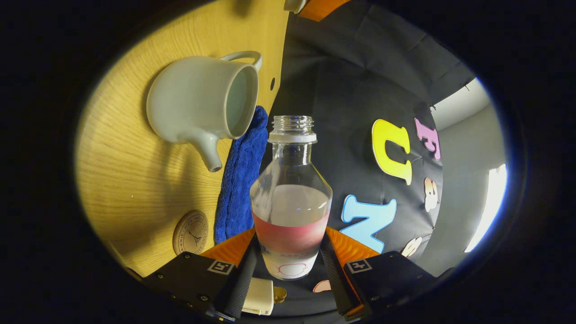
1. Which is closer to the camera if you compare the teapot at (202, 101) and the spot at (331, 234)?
The teapot at (202, 101) is in front.
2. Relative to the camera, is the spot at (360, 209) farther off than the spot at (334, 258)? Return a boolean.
True
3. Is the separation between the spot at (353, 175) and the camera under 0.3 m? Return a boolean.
False
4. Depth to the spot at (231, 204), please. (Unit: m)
Looks like 0.235 m.
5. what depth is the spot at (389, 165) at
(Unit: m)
The camera is 0.531 m from the spot at (389, 165).
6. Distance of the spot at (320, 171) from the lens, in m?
Around 0.506 m.
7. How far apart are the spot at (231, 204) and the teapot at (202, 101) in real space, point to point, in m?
Best guess: 0.220 m.
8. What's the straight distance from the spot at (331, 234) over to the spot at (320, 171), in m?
0.402 m
